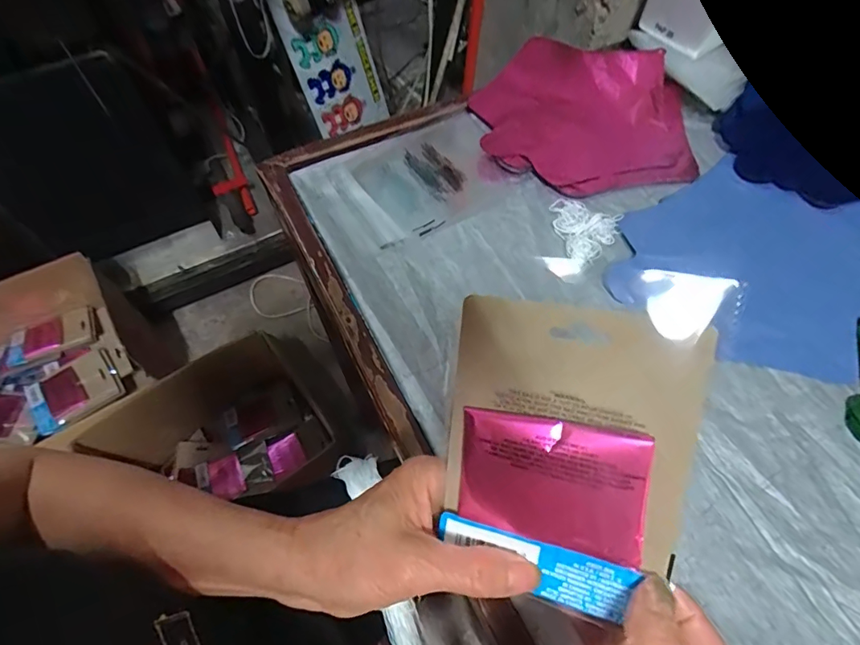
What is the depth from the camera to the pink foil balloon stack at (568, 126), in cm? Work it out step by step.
Opposite edges: (468, 108), (681, 108)
Actual size across the view ≈ 25.6 cm
Apparent size = 681 − 468 = 213 px
Focal length ≈ 480 px
Distance from the camera = focal length × actual size ÷ apparent size = 480 × 25.6 ÷ 213 = 57.7 cm
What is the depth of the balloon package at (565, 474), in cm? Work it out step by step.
Opposite edges: (614, 310), (558, 607)
Actual size across the view ≈ 15.1 cm
Apparent size = √((614 − 558)² + (607 − 310)²) = 302 px
Distance from the camera = focal length × actual size ÷ apparent size = 480 × 15.1 ÷ 302 = 24.0 cm
